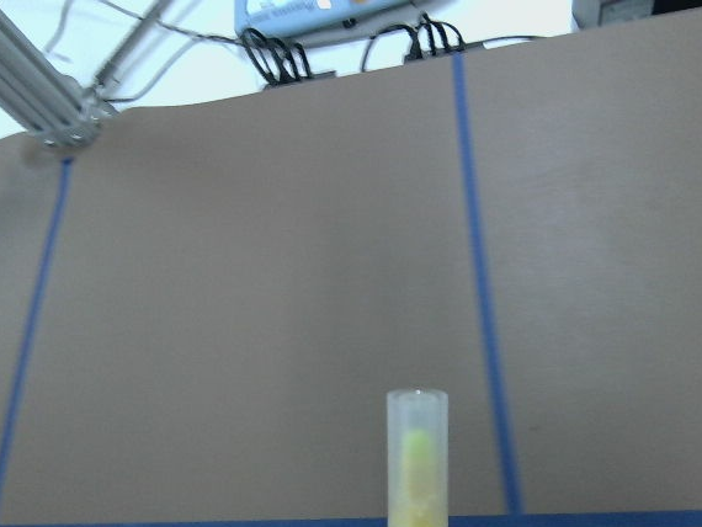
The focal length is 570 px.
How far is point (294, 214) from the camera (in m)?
0.469
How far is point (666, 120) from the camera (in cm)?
43.0
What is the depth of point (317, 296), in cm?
43.4
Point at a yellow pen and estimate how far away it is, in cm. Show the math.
Pixel: (416, 413)
Edge pixels: (388, 490), (446, 490)
Size in pixels = 446 − 388 = 58 px
Actual size ≈ 1.5 cm
Distance from the camera = focal length × actual size ÷ size in pixels = 570 × 1.5 ÷ 58 = 14.7 cm
